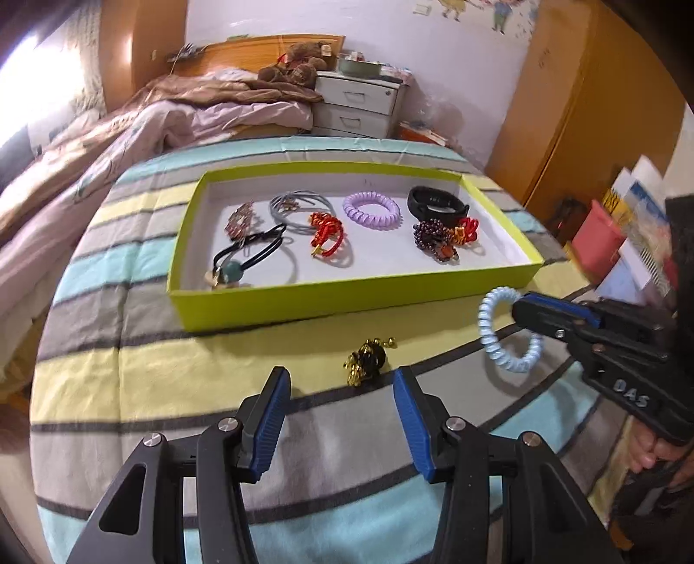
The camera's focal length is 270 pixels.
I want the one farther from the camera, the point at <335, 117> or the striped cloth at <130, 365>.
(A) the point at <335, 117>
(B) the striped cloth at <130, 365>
A
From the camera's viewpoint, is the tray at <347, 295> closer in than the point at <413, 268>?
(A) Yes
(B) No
A
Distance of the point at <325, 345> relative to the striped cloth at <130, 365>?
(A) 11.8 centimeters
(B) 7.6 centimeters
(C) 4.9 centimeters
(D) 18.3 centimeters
A
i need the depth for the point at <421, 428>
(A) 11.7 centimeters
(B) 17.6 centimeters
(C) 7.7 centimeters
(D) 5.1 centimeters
C
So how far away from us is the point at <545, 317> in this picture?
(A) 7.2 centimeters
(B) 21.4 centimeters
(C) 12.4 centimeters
C
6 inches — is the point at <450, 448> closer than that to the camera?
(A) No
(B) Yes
B
